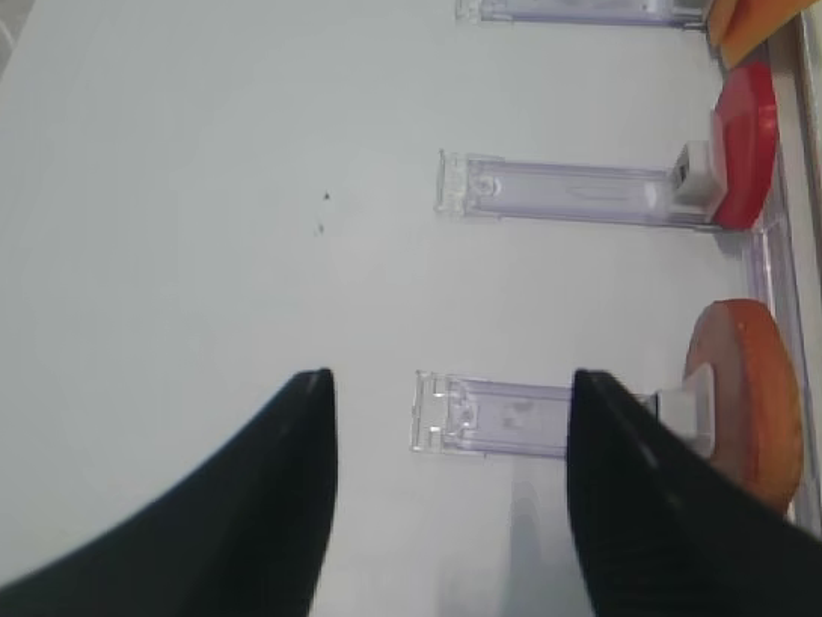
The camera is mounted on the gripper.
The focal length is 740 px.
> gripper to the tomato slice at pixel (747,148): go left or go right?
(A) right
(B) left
A
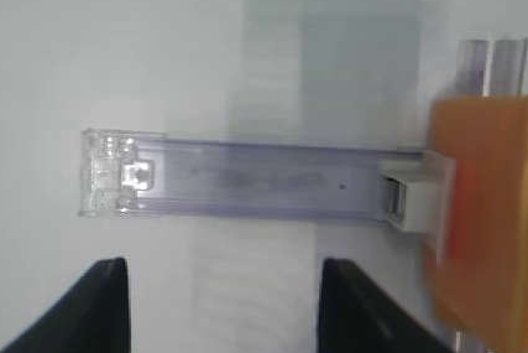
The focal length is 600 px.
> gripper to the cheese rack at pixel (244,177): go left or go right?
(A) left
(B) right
B
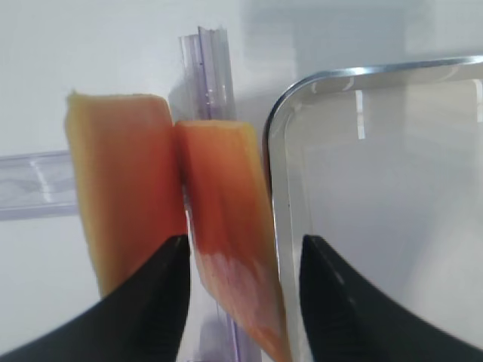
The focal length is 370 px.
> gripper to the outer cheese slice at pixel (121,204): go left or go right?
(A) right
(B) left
B
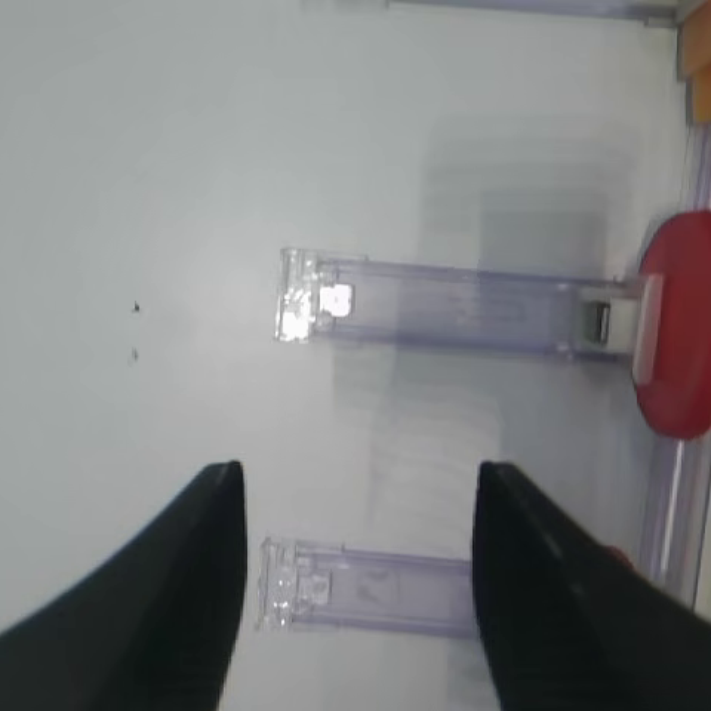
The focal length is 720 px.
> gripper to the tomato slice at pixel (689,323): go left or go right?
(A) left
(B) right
B
